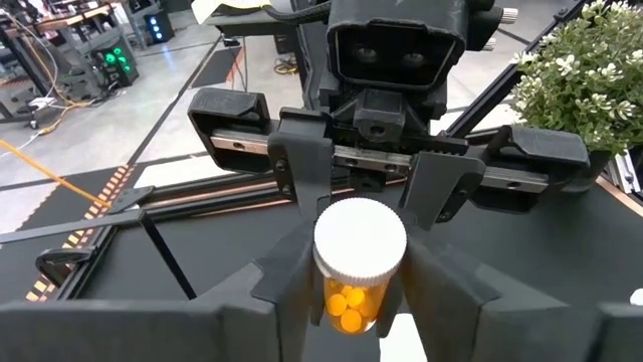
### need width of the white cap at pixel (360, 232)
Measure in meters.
The estimated width of the white cap at pixel (360, 232) is 0.026 m.

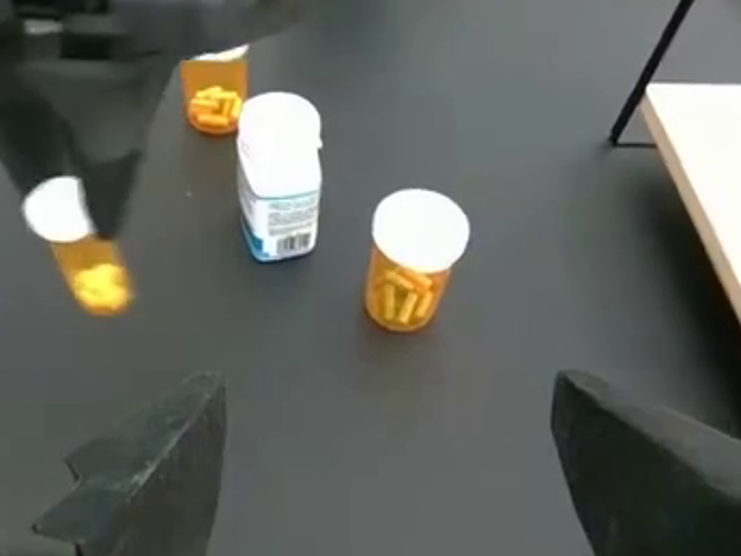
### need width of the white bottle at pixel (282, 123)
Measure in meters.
The estimated width of the white bottle at pixel (282, 123) is 0.041 m.

